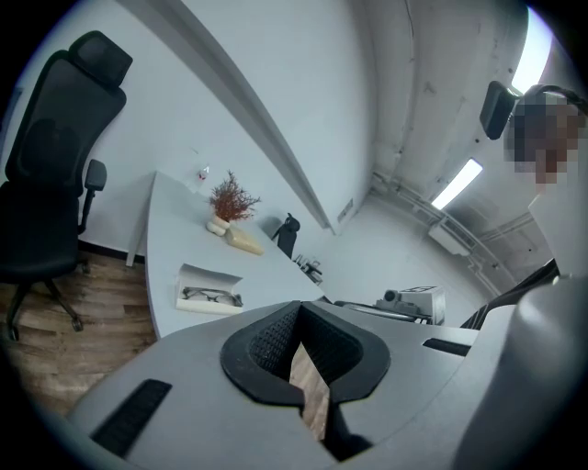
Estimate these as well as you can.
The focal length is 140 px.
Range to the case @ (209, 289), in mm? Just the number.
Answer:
282
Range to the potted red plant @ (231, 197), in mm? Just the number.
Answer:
558
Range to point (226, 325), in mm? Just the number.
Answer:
67
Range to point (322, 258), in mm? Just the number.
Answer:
3483
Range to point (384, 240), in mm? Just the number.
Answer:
3072
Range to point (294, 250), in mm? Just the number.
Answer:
2682
